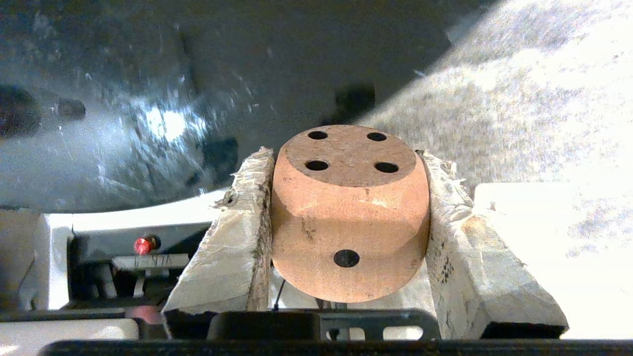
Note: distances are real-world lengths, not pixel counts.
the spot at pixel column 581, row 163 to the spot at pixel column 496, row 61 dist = 24cm
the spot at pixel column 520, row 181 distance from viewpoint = 61cm
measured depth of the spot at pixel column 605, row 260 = 60cm
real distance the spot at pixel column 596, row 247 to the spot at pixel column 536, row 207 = 13cm
